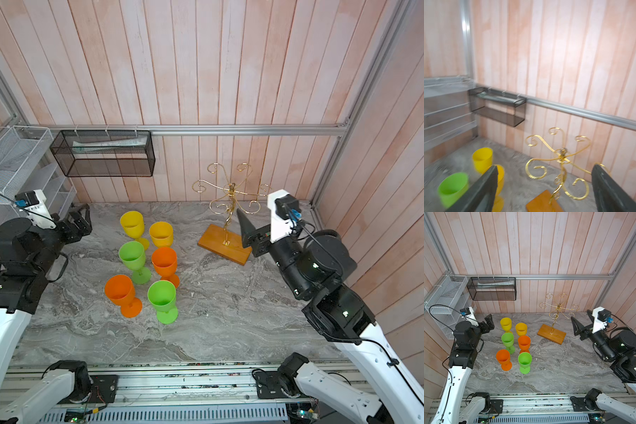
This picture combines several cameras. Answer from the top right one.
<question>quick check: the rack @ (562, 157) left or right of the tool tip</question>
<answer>right</answer>
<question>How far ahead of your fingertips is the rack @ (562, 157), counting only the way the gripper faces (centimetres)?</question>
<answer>~19.0 centimetres</answer>
